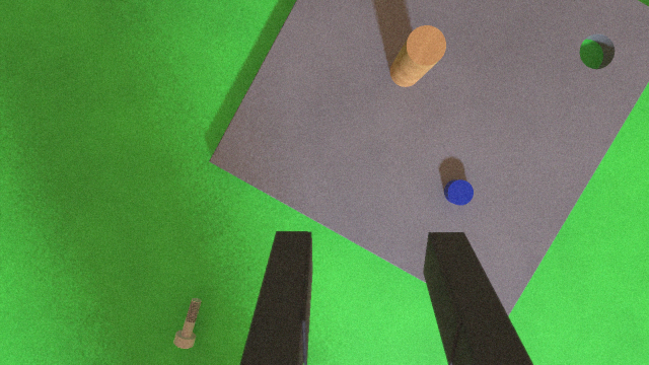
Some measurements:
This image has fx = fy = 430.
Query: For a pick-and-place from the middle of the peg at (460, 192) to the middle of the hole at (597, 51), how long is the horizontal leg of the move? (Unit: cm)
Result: 9
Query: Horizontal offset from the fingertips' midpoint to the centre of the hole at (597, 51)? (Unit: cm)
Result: 13
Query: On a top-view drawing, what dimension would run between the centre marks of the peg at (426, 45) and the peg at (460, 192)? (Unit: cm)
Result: 6
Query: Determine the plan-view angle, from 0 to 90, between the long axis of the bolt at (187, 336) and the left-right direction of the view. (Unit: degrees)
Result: 72
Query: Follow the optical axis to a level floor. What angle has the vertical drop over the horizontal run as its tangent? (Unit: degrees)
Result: 87
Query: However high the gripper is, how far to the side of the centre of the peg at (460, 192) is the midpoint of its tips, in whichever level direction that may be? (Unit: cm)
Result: 5
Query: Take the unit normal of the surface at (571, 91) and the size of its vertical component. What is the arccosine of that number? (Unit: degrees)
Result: 0
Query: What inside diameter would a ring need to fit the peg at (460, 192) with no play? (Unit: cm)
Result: 1
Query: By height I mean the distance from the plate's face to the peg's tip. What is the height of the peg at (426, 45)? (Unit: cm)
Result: 4
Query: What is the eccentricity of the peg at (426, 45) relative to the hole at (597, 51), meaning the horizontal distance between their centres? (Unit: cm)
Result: 9
